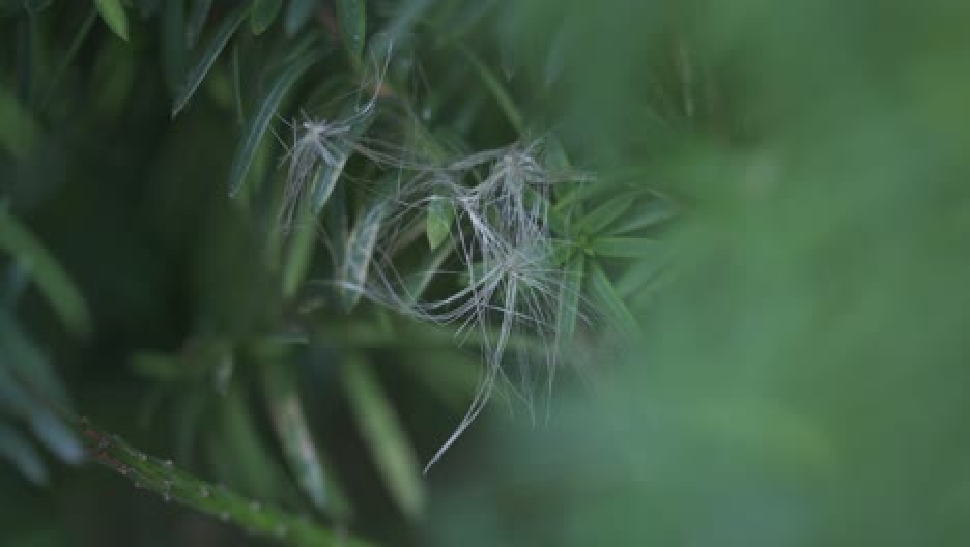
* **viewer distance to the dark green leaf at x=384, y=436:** 0.241 meters
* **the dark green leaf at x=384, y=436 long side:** 0.025 meters
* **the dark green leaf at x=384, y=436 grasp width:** 0.006 meters
